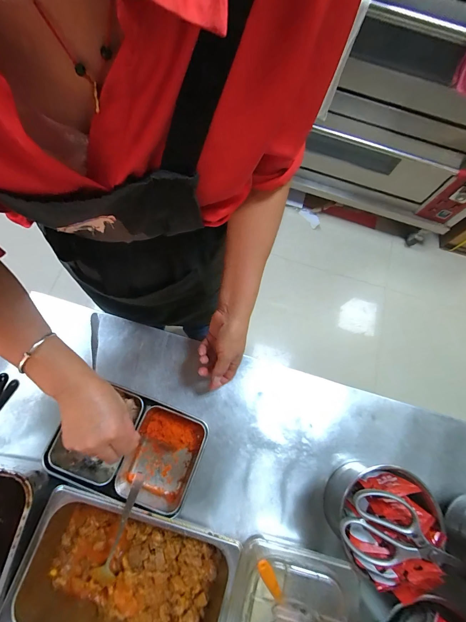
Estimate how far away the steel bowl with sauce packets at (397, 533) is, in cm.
43.5
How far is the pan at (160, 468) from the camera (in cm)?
46.4
